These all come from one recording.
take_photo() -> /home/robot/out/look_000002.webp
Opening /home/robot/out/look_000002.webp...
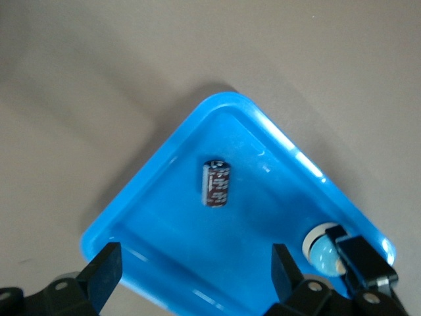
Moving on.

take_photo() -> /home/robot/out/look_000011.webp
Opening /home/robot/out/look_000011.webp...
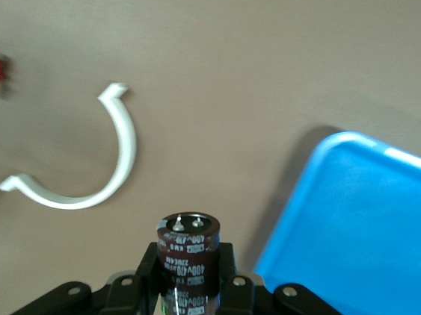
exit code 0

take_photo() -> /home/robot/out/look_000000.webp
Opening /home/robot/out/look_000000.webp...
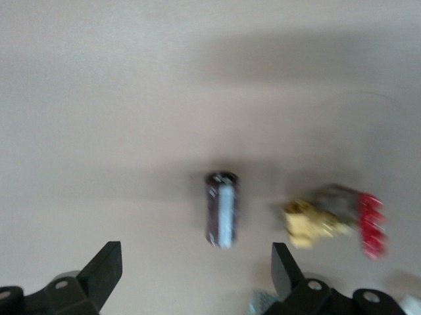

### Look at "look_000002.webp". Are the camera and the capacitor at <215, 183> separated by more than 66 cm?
no

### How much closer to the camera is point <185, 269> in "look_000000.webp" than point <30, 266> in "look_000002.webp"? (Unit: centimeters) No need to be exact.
5

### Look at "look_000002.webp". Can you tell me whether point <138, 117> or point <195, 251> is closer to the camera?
point <138, 117>

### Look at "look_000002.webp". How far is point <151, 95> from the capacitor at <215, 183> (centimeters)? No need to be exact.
11

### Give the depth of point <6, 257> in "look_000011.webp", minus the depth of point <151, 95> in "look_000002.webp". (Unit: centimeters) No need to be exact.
13

